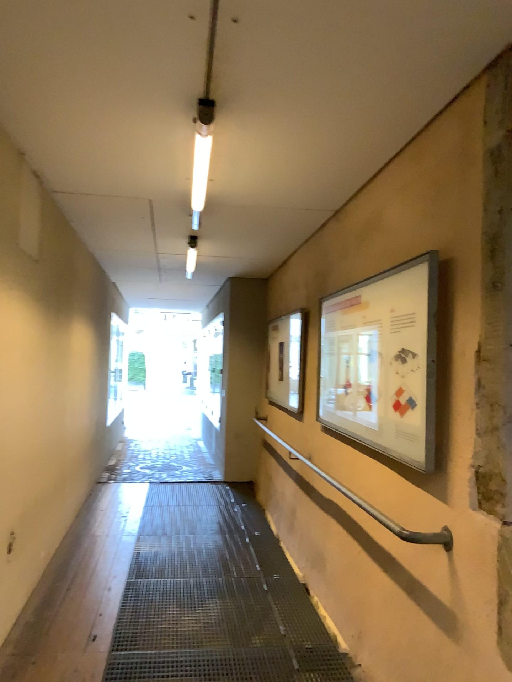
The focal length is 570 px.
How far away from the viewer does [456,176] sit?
7.29 ft

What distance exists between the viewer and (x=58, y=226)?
416 centimetres

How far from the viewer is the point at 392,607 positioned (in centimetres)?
260

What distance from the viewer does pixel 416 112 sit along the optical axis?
2.37 meters

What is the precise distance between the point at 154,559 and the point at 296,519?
113 centimetres

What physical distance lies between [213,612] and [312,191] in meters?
2.63

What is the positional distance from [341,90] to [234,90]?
0.41m

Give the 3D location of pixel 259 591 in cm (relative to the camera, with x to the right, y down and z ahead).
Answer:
(1, 167, 378)

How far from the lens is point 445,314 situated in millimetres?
2254

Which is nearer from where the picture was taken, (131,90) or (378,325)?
(131,90)

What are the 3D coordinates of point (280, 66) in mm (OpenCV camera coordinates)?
(81, -966, 2021)

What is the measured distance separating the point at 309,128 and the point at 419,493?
1648mm

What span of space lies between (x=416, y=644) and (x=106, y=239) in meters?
3.74

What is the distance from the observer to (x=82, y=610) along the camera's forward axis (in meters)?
3.40

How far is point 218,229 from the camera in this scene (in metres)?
4.52

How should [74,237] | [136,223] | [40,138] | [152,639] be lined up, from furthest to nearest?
1. [74,237]
2. [136,223]
3. [152,639]
4. [40,138]

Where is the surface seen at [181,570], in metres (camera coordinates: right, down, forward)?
(-0.54, 1.66, 4.09)

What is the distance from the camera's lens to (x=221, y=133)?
2.64 m

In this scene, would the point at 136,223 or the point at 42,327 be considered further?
the point at 136,223

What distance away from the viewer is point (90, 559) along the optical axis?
4184mm

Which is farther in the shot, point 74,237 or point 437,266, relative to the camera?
point 74,237

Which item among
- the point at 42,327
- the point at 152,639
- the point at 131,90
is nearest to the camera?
the point at 131,90

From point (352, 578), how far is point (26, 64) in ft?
9.42
